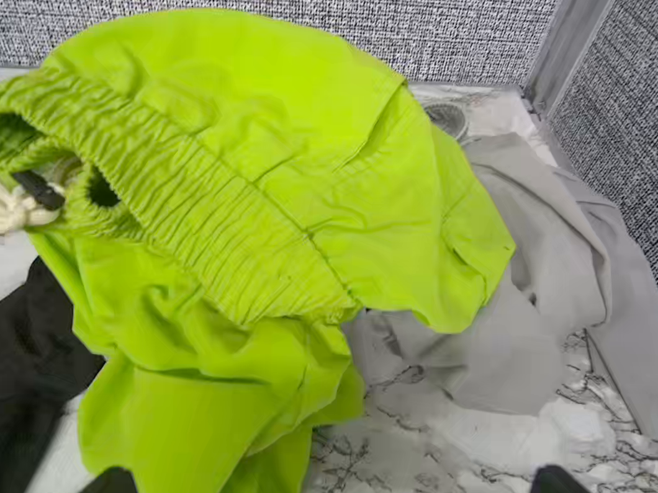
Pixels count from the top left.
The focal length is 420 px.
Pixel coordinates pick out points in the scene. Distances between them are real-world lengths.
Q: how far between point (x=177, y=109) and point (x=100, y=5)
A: Looks like 33.9 centimeters.
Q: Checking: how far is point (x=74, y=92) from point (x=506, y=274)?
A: It's about 23.6 centimeters.
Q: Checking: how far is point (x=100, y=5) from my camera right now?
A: Estimated at 44.1 centimeters.
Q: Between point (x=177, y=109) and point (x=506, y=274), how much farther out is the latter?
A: Just about 5.0 centimeters.
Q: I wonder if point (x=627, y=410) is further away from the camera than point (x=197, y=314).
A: yes
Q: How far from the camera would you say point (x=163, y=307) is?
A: Somewhere near 19.9 centimeters.
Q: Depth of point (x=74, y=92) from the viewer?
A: Depth: 17.8 centimeters.
